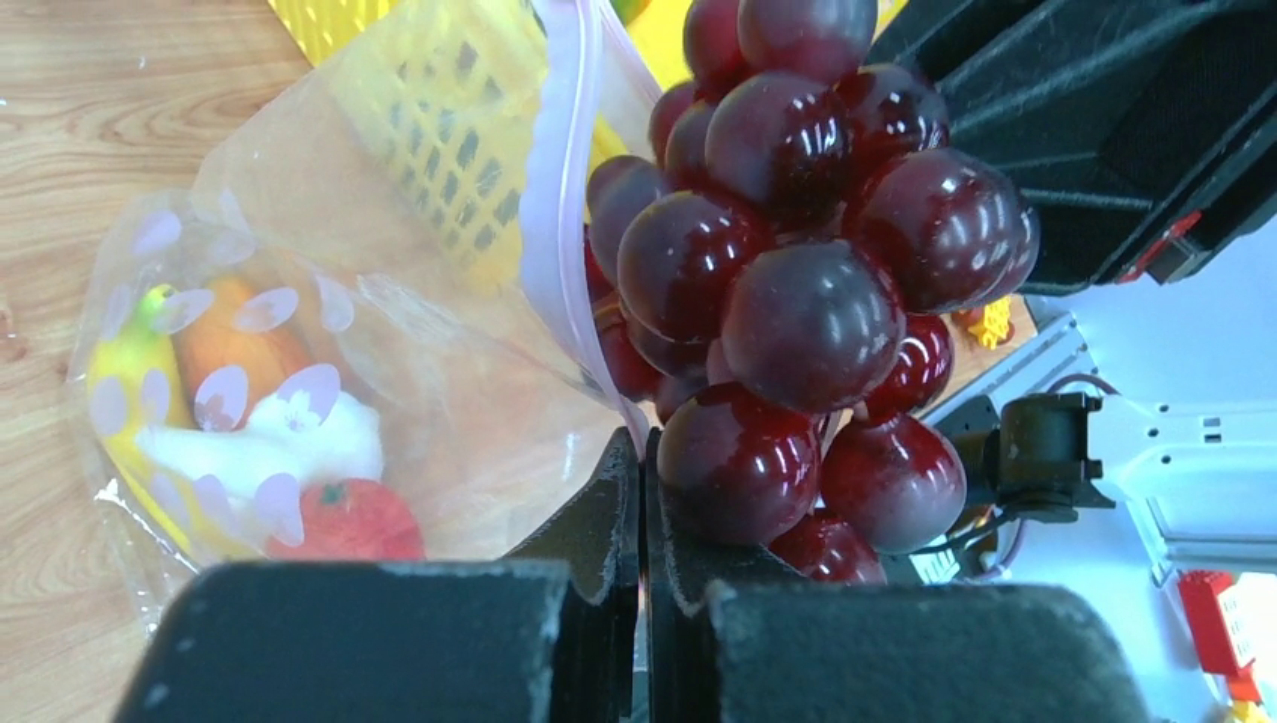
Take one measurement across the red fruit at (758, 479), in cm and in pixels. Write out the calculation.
Physical span ≈ 2.4 cm
Edge pixels: (663, 434), (811, 504)
Apparent span = √((811 - 663)² + (504 - 434)²) = 164 px
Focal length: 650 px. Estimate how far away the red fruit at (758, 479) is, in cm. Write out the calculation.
Depth = focal length × physical span / apparent span = 650 × 2.4 / 164 = 9.5 cm
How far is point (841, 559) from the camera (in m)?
0.103
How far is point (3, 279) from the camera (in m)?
0.305
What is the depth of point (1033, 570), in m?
0.610
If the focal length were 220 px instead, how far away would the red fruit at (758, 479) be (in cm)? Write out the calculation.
Depth = focal length × physical span / apparent span = 220 × 2.4 / 164 = 3.2 cm
